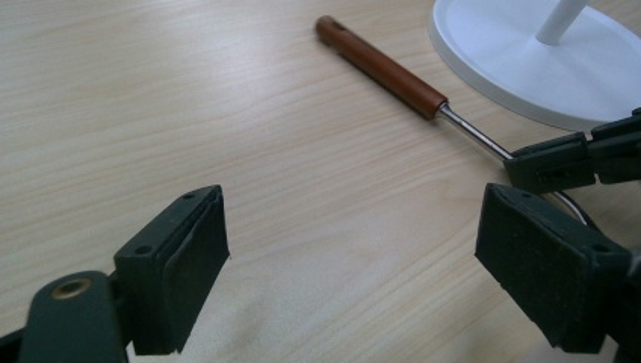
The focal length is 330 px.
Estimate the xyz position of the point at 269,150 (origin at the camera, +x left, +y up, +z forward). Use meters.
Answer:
(0.030, 0.018, 0.197)

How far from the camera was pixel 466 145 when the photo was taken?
0.217m

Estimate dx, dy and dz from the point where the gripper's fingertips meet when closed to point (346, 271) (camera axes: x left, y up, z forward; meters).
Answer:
(-0.003, -0.037, 0.047)

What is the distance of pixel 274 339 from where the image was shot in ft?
0.456

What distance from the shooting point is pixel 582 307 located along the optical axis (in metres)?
0.062

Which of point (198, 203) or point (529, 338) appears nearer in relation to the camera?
point (198, 203)

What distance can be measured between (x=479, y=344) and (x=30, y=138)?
25.7 centimetres

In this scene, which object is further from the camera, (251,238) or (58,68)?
(58,68)

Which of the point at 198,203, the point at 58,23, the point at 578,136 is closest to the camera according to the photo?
the point at 198,203

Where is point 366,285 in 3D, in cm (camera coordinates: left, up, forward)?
(-2.3, -5.0, 15.7)

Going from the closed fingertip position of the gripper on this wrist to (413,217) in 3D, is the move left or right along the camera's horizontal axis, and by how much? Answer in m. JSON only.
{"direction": "right", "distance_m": 0.042}

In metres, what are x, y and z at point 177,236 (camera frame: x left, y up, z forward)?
(0.031, -0.012, 0.073)

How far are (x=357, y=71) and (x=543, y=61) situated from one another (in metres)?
0.159

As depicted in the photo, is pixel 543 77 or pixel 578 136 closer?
pixel 578 136

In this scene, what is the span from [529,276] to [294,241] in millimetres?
109

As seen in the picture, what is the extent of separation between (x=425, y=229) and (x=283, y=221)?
0.077m

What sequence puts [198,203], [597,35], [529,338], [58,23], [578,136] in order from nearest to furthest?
[198,203] → [529,338] → [578,136] → [58,23] → [597,35]

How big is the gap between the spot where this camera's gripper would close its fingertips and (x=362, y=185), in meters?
0.079

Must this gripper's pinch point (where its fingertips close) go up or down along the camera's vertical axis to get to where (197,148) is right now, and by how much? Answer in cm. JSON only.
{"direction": "up", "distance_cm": 2.5}

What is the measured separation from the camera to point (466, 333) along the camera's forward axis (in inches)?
5.86

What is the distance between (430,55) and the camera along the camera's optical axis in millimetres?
273

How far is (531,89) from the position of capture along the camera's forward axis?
0.800 ft

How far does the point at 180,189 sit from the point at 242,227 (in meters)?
0.041

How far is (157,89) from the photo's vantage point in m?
0.215

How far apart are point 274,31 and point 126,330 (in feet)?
0.828

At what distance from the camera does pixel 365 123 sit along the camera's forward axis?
0.716 ft

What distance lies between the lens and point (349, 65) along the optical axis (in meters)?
0.252
